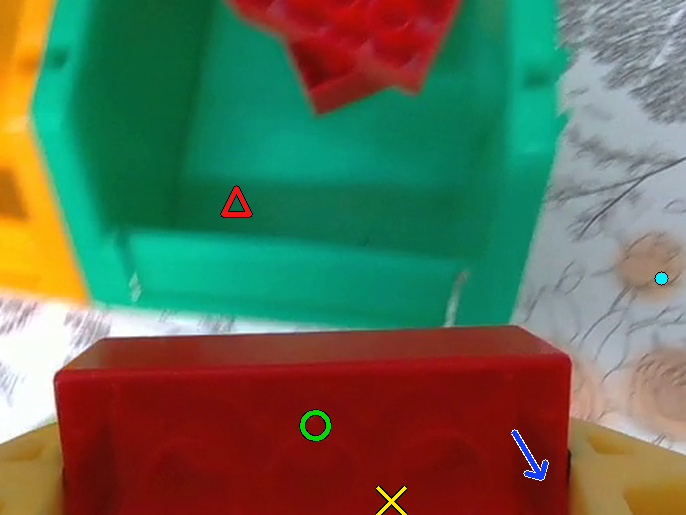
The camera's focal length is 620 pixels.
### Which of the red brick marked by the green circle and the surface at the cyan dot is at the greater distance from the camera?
the surface at the cyan dot

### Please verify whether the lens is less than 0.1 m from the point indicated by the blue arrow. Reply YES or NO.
YES

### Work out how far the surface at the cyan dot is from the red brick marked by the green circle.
about 0.159 m

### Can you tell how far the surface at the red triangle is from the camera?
about 0.213 m

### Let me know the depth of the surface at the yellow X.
about 0.078 m

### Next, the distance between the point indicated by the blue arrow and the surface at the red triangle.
about 0.155 m

